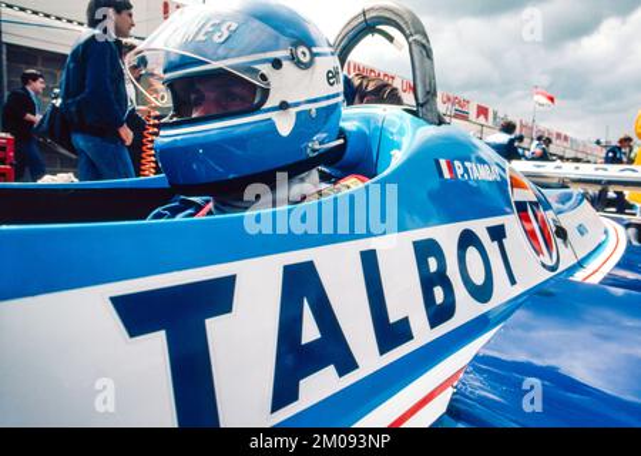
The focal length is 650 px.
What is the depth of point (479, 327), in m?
0.891
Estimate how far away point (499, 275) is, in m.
0.962
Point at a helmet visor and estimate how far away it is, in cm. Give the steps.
Location: (195, 86)
Edge pixels: (130, 76), (267, 97)
Size in the image = sqrt((267 - 130)**2 + (97 - 76)**2) = 139 px
Real size ~ 20.0 cm
Depth = focal length * real size / size in the image = 650 * 20.0 / 139 = 93.5 cm
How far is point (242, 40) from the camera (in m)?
0.902
